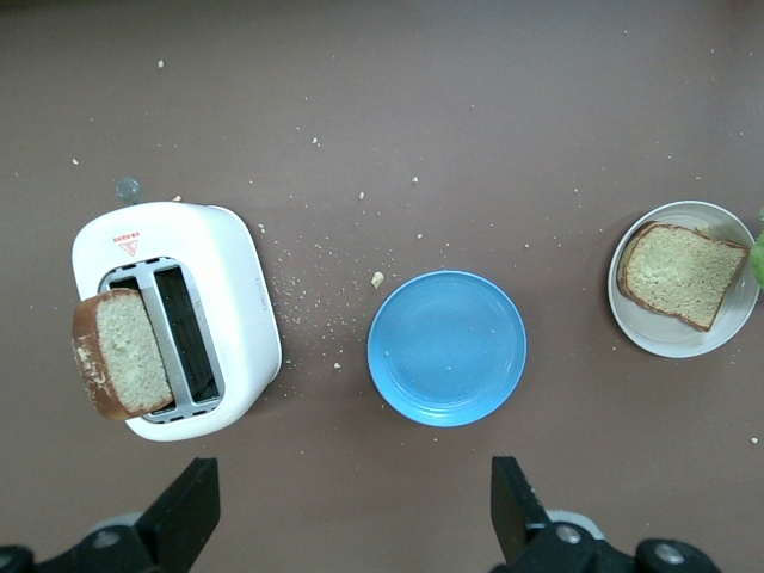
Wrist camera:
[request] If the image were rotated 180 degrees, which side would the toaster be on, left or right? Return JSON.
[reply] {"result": "right"}
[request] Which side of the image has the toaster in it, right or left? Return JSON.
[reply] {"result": "left"}
